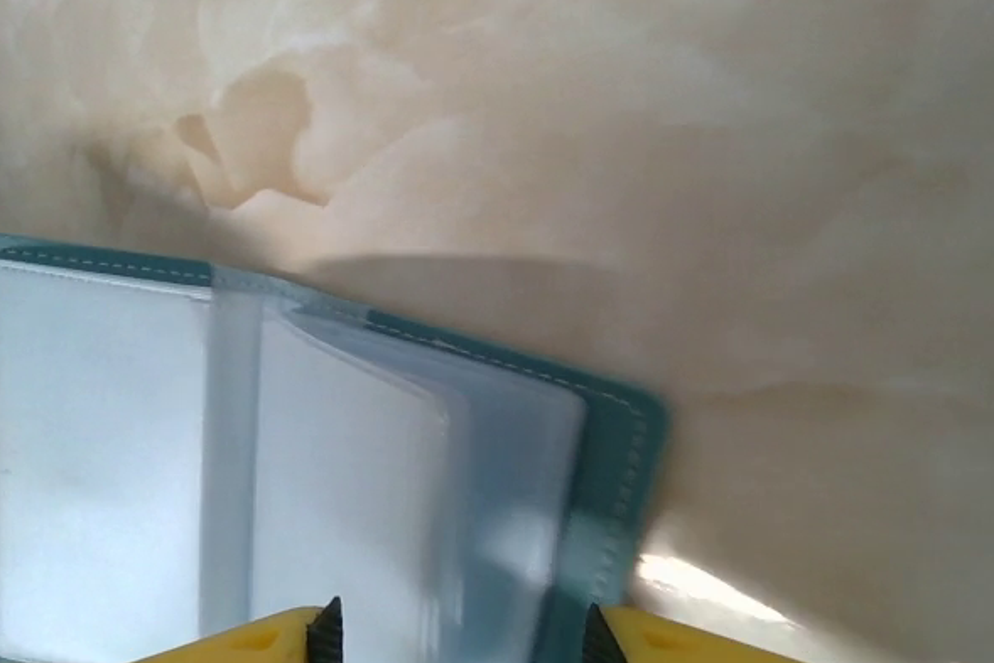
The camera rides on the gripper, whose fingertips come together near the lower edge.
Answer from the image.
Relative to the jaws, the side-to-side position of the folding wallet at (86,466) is 81 mm left.
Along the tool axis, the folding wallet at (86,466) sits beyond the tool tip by 54 mm.
